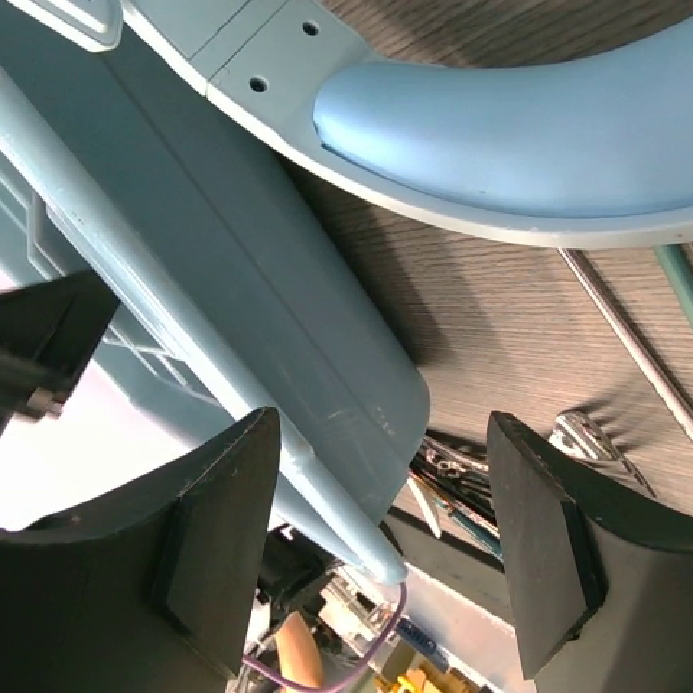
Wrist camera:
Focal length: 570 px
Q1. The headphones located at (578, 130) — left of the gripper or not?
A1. No

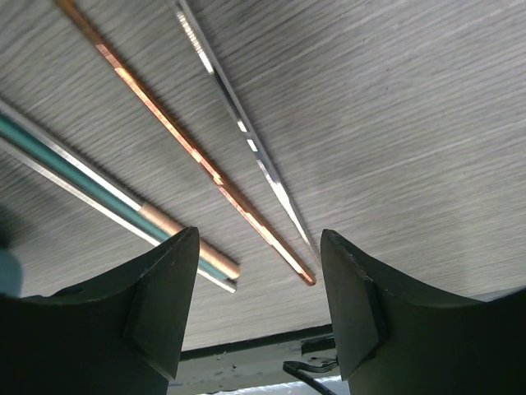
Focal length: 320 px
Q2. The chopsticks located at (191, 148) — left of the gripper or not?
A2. Yes

